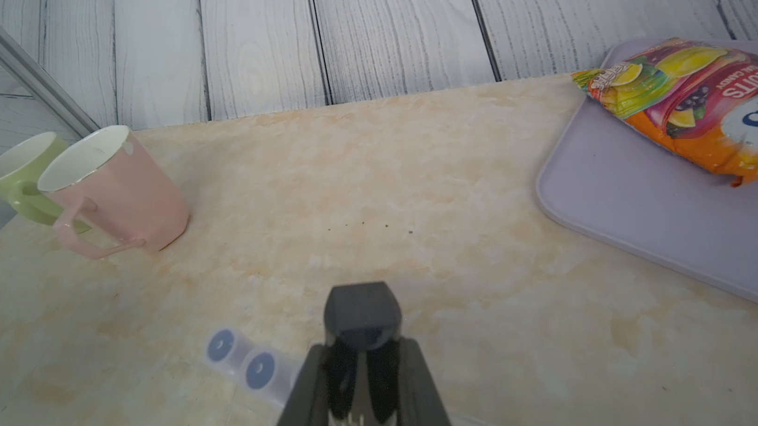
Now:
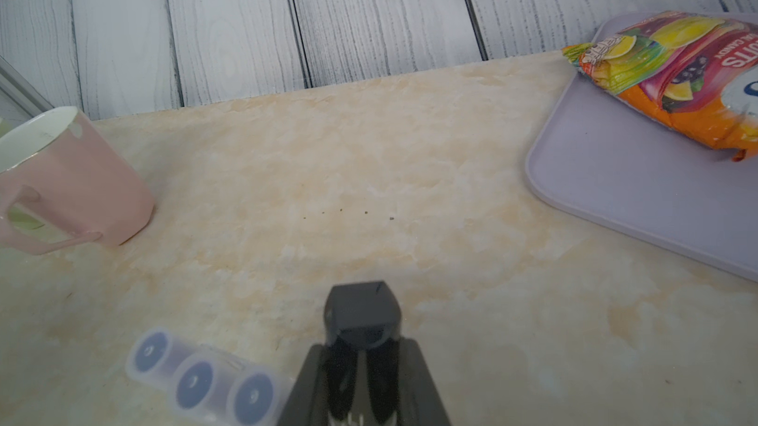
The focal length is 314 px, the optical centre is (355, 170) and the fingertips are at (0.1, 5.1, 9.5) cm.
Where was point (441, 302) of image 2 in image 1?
[457, 311]
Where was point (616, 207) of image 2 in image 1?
[621, 227]
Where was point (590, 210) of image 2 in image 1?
[596, 229]
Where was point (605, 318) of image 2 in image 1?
[608, 329]
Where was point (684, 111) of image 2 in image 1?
[686, 137]
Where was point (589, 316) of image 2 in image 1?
[593, 327]
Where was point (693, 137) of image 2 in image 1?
[695, 161]
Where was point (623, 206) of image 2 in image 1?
[627, 226]
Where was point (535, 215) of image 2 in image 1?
[544, 232]
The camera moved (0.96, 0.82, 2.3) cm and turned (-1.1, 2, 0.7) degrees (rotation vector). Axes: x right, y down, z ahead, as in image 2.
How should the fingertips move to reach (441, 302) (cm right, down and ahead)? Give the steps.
In image 1: (457, 311)
Lens distortion: small
With the camera's turn undone = (457, 311) rotated by (1.1, -2, -0.7) degrees = (446, 301)
Disparity in x = 446 - 441 = 5 px, too small to triangulate
Depth by eye ≈ 19.3 cm
Right of the camera ≈ 5.3 cm
Down from the camera ≈ 7.5 cm
From the fingertips = (right, down, depth) - fingertips = (5.3, 7.5, 19.3) - (0.1, 5.1, 9.5) = (5.2, 2.4, 9.8) cm
Between the fingers? no
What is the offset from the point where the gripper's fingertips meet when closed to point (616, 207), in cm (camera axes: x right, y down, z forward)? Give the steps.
In image 1: (621, 227)
Lens distortion: small
With the camera's turn undone = (621, 227) rotated by (1.1, -2, -0.7) degrees = (603, 216)
Disparity in x = 603 - 616 = -13 px
Pixels from centre = 603 - 355 = 248 px
Depth = (focal length * move right - pixels from centre * move ahead) / disparity = (314 * 0.96 - 248 * 2.3) / (-13) = (301.44 - 570.4) / (-13) = -268.96 / (-13) = 20.7 cm
Right of the camera ≈ 17.3 cm
Down from the camera ≈ 2.2 cm
From the fingertips = (right, down, depth) - fingertips = (17.3, 2.2, 20.7) - (0.1, 5.1, 9.5) = (17.2, -2.9, 11.2) cm
Between the fingers? no
